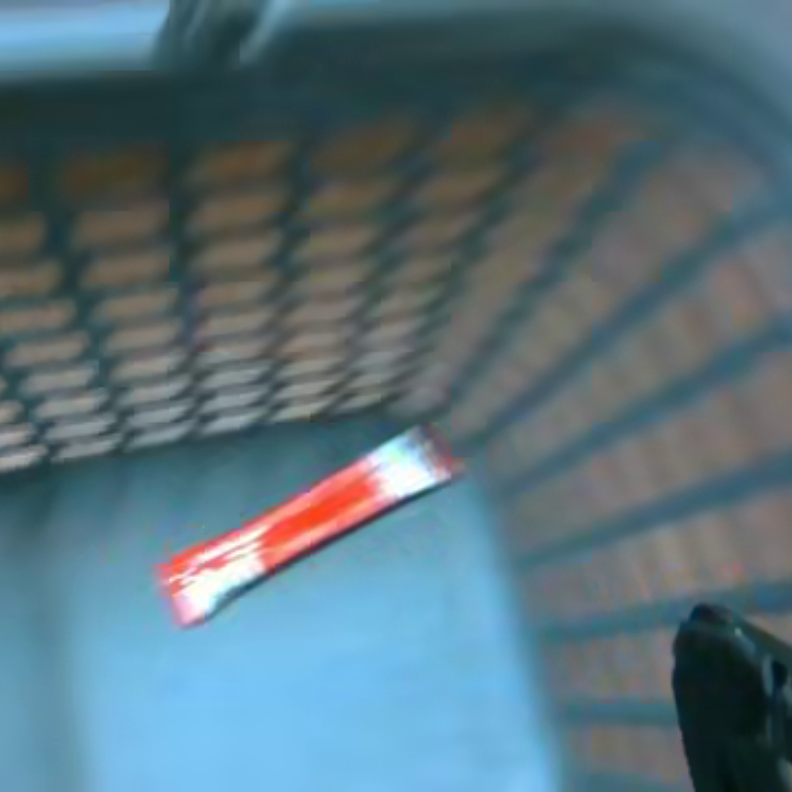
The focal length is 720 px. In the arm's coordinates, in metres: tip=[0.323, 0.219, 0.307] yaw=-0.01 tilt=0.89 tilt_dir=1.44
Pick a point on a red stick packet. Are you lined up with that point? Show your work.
Red stick packet: pixel (306, 524)
Spot straight below the gripper: (222, 700)
Gap right in the picture ≈ 0.037 m
Gap up in the picture ≈ 0.083 m
Picture right, in the arm's axes = (cos(yaw), sin(yaw)) = (cos(-0.01), sin(-0.01)) = (1.000, -0.010)
Picture up, in the arm's axes = (-sin(yaw), cos(yaw)) = (0.010, 1.000)
Move = gap right · picture right + gap up · picture up = 0.037 · (1.000, -0.010) + 0.083 · (0.010, 1.000) = (0.038, 0.083) m
New position = tip + move = (0.323, 0.219) + (0.038, 0.083) = (0.361, 0.302) m
Distance to move = √(0.038² + 0.083²) = 0.091 m
Lined up (within 0.02 m)? 0.091 ≥ 0.02, so no
